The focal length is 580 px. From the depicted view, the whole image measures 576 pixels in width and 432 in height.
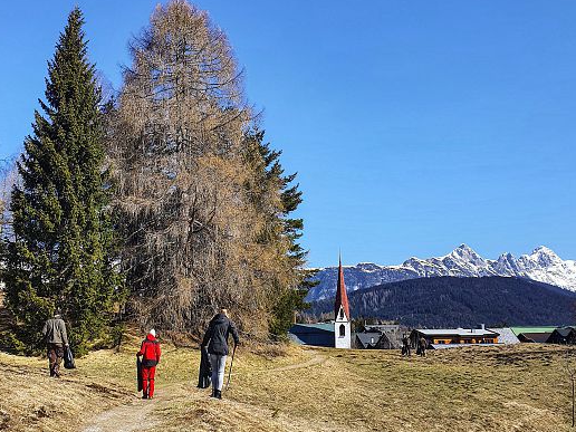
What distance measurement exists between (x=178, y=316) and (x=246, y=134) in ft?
35.6

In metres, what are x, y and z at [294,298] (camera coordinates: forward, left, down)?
(36.76, -0.39, 5.27)

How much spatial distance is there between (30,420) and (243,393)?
33.2ft

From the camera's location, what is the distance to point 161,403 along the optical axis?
1473 centimetres

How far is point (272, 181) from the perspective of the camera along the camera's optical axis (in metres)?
33.7

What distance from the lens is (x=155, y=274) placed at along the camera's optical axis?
27752 mm

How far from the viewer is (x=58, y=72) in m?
24.6

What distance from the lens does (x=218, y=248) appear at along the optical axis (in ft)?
90.1

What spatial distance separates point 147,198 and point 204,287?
5016mm

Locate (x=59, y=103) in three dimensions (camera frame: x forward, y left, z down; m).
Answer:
(24.01, 9.53, -4.70)

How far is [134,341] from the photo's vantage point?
88.3 feet

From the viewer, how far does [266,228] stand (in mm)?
31547

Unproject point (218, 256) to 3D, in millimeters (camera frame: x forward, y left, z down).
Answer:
(27611, 3349, 1927)

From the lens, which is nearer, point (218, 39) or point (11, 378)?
point (11, 378)

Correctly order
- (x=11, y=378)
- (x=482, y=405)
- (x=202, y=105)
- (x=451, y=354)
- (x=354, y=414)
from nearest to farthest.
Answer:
1. (x=11, y=378)
2. (x=354, y=414)
3. (x=482, y=405)
4. (x=202, y=105)
5. (x=451, y=354)

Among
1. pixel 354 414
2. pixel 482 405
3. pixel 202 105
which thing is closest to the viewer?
pixel 354 414

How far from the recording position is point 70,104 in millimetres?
24057

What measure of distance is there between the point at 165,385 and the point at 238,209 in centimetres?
1044

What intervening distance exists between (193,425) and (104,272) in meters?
13.6

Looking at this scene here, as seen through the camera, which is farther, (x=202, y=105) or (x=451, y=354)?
(x=451, y=354)

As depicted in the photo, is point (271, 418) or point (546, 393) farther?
point (546, 393)

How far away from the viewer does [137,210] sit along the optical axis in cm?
2658

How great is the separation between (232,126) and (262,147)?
10017mm
